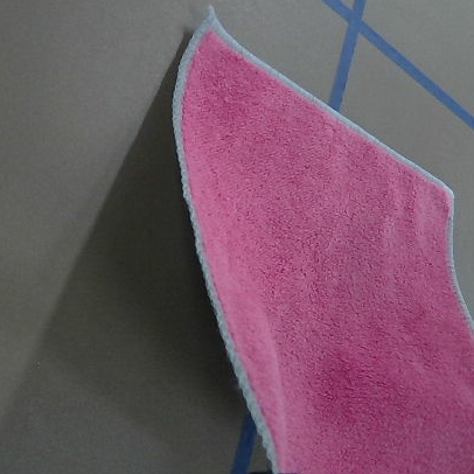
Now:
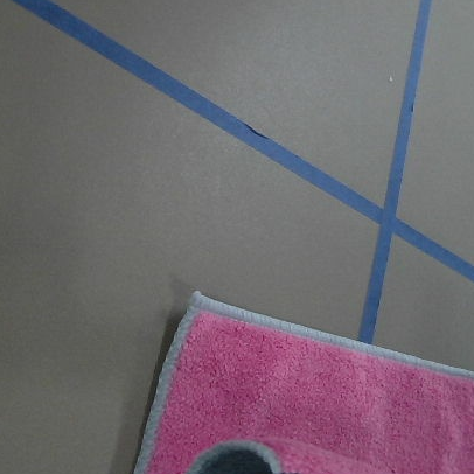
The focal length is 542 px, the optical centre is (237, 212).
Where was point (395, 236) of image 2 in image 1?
[360, 35]
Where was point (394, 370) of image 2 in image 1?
[356, 139]
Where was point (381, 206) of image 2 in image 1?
[350, 7]
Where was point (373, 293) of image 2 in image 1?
[340, 77]
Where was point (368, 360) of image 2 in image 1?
[336, 123]
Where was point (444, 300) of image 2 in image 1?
[397, 96]
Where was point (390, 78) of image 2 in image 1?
out of view
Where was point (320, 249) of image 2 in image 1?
[298, 32]
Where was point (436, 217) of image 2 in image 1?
[394, 27]
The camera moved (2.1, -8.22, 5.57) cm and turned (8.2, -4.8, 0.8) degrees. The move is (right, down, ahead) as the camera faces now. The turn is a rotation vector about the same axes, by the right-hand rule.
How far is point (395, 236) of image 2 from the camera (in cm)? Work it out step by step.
In image 1: (360, 35)
Lens distortion: small
With the camera's turn undone = (360, 35) rotated by (-8.2, 4.8, -0.8) degrees = (402, 113)
Shift in y = 113 - 236 = -123 px
Pixels from centre = 113 - 212 = -99 px
Depth = (focal length * move down - pixels from centre * move ahead) / shift = (542 * (-8.22) - (-99) * 5.57) / (-123) = (-4455.24 - (-551.43)) / (-123) = -3903.81 / (-123) = 31.7 cm
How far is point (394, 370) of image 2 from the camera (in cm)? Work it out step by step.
In image 1: (356, 139)
Lens distortion: small
With the camera's turn undone = (356, 139) rotated by (-8.2, 4.8, -0.8) degrees = (403, 214)
Shift in y = 214 - 370 = -156 px
Pixels from centre = 214 - 212 = 2 px
Depth = (focal length * move down - pixels from centre * move ahead) / shift = (542 * (-8.22) - 2 * 5.57) / (-156) = (-4455.24 - 11.14) / (-156) = -4466.38 / (-156) = 28.6 cm
